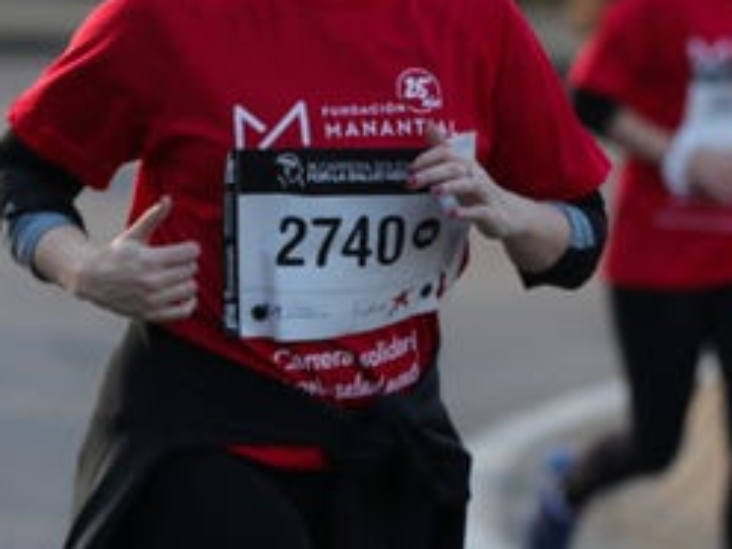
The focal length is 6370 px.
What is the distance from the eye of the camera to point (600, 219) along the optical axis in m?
8.45

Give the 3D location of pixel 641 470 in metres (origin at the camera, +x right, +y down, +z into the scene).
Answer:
(0.62, 0.44, 14.35)

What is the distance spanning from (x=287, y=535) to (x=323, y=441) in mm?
232

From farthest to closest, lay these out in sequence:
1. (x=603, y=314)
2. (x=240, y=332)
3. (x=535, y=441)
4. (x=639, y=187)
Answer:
(x=603, y=314)
(x=535, y=441)
(x=639, y=187)
(x=240, y=332)

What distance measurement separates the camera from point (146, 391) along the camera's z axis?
7916 millimetres

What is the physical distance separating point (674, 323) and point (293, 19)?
5730 mm

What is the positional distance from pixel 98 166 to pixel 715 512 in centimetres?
819

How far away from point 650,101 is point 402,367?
5707 millimetres

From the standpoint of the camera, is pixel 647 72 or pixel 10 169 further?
pixel 647 72

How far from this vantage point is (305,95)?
26.0ft

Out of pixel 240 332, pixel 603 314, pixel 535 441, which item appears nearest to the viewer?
pixel 240 332

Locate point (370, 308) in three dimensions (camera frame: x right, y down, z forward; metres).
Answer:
(0.01, 0.04, 8.08)

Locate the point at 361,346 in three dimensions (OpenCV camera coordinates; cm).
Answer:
(-1, 9, 806)

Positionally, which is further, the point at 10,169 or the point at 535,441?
the point at 535,441

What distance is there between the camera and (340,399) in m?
8.01

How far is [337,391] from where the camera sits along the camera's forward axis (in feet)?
26.3

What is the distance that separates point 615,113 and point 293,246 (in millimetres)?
5830

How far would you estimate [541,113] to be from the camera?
8.41 metres

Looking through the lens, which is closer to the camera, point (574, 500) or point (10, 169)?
point (10, 169)

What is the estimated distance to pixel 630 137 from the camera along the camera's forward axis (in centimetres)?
1355

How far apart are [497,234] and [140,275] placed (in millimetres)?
606

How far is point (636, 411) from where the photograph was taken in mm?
13996

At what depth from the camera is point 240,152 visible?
312 inches
